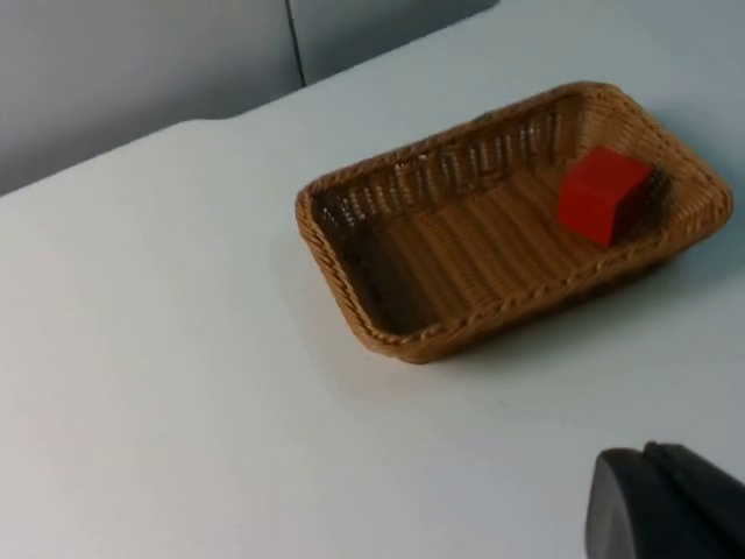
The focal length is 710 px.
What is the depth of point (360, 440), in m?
0.502
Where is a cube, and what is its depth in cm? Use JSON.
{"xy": [603, 197], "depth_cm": 55.7}
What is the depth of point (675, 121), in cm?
67.7
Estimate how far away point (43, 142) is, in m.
0.745
